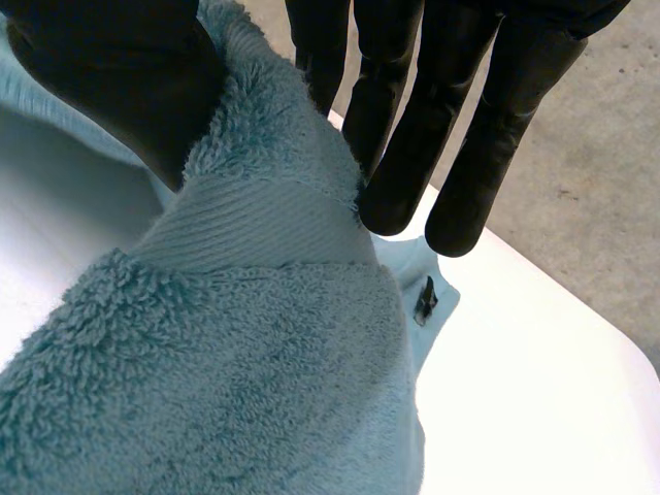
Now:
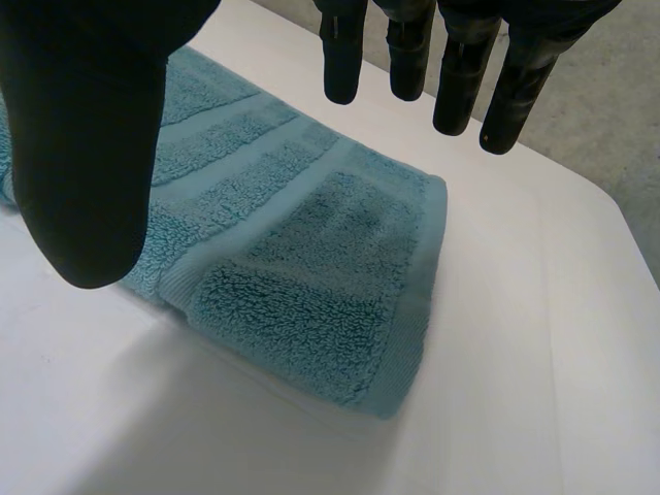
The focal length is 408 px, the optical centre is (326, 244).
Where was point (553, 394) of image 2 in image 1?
out of view
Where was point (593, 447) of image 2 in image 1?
out of view
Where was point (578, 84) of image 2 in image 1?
[626, 248]
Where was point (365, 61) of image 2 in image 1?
[431, 185]
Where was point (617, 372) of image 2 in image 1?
out of view
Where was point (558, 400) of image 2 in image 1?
out of view
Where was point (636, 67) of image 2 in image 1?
out of view
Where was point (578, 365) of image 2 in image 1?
out of view
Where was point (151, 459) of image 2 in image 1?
out of view
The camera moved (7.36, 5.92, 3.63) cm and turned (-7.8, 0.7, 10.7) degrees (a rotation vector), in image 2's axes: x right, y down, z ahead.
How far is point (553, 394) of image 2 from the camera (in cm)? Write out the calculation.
Match in image 1: out of view, so can't triangulate
Depth by eye ≈ 21.0 cm
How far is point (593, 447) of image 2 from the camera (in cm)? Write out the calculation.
Match in image 1: out of view, so can't triangulate
Depth by eye ≈ 19.5 cm
